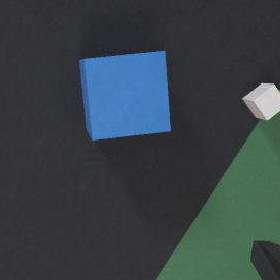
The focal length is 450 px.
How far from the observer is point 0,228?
40.1cm

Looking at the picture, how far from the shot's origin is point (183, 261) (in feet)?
1.447

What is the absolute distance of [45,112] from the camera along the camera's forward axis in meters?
0.392

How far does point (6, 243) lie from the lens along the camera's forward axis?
404mm

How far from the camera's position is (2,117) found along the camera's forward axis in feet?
1.265

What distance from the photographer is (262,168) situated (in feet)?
1.445

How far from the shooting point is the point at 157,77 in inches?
13.54

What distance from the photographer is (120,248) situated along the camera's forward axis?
42.6 centimetres

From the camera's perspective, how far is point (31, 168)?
0.398 metres
